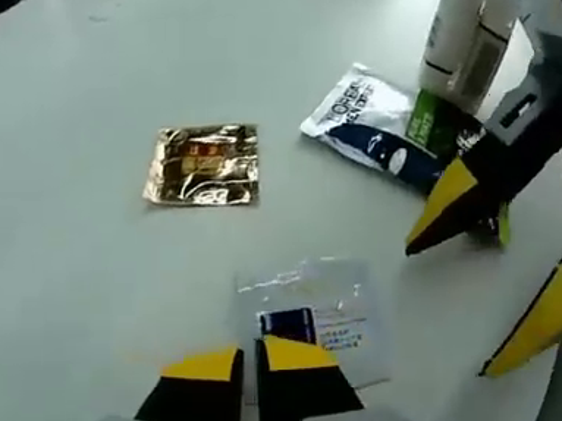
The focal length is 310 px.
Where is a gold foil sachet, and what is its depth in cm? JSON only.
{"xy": [203, 166], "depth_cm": 18.1}
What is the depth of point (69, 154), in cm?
19.3
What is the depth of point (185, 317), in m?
0.130
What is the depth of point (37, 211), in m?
0.165
